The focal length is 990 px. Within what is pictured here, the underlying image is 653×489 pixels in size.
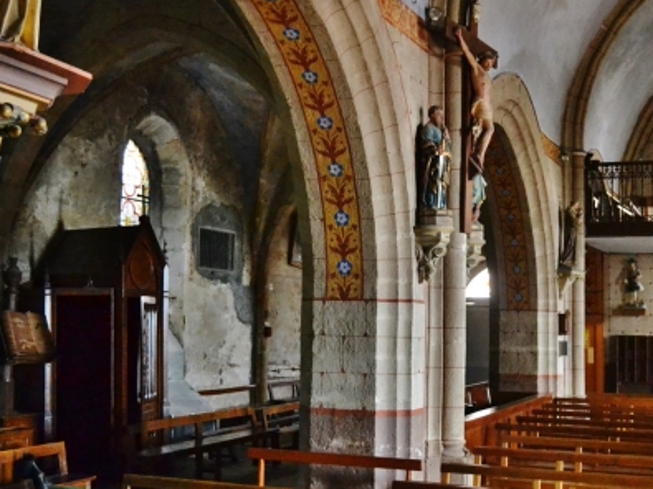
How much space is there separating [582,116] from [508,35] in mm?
4238

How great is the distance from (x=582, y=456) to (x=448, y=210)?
2.38 meters

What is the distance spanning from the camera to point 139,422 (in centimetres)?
1073

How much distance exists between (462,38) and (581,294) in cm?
791

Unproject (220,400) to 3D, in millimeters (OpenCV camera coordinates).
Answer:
(-1502, 2221, 14165)

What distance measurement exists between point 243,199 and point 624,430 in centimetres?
752

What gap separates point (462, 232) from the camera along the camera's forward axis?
30.3ft

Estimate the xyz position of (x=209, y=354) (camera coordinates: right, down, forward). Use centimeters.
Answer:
(-166, 156, 1410)

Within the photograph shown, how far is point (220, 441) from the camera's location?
10338 mm

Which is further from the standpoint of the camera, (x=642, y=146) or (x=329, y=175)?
(x=642, y=146)

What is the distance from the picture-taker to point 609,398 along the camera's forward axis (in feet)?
45.8

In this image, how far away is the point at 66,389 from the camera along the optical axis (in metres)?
10.8

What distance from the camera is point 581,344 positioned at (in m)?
15.7

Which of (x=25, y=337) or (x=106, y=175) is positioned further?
(x=106, y=175)

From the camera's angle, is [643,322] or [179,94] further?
[643,322]

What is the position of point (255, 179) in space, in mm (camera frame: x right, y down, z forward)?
(-1076, -993, 15043)

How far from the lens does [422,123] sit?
8.75 metres

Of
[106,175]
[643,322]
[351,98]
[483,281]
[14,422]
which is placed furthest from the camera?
[483,281]

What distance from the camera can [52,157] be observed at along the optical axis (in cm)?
1157

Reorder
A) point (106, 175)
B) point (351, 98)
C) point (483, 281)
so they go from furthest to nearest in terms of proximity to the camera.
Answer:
point (483, 281)
point (106, 175)
point (351, 98)

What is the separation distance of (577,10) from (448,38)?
5.77m

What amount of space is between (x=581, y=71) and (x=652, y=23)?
239 cm

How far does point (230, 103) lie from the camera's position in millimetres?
14262
